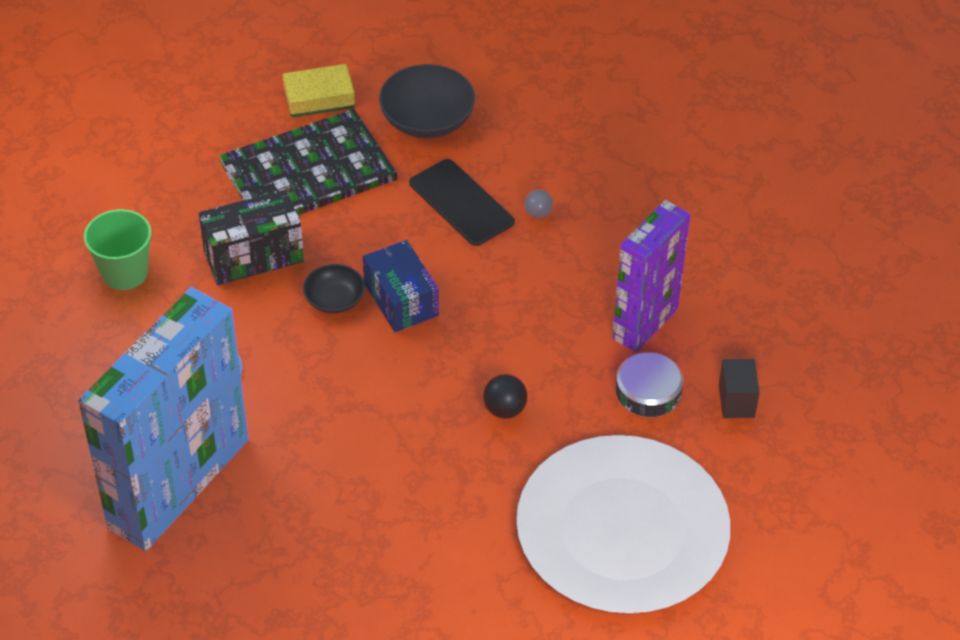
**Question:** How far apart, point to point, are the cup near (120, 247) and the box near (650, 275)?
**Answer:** I get 0.73 m.

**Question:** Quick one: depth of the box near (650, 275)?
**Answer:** I'd estimate 2.59 m.

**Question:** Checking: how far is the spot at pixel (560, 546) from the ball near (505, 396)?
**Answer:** Looks like 0.21 m.

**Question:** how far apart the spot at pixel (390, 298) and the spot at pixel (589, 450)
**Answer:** Roughly 0.33 m in a straight line.

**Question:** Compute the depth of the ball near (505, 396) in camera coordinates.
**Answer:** 2.58 m.

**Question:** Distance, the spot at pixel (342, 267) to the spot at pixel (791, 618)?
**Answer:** It comes to 0.77 m.

